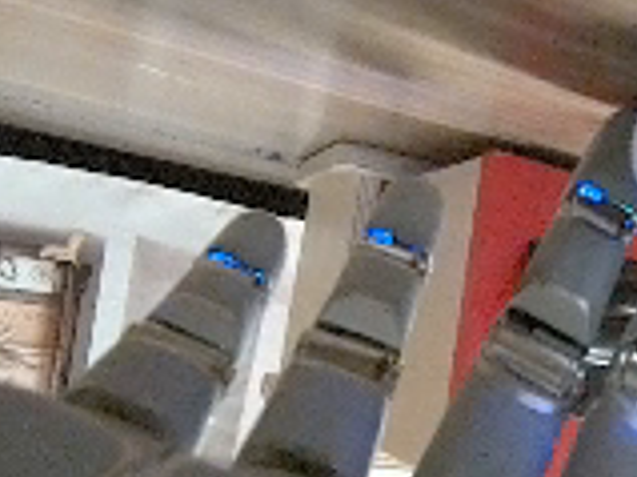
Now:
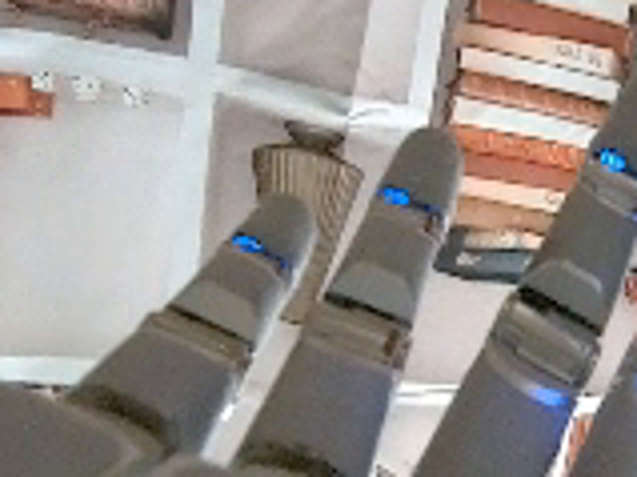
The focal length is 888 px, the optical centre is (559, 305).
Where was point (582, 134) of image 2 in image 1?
out of view
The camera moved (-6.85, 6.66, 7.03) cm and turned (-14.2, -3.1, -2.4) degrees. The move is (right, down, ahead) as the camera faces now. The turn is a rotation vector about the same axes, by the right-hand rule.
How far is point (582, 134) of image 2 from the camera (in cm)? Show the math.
In image 1: out of view, so can't triangulate
Estimated depth ≈ 68.5 cm
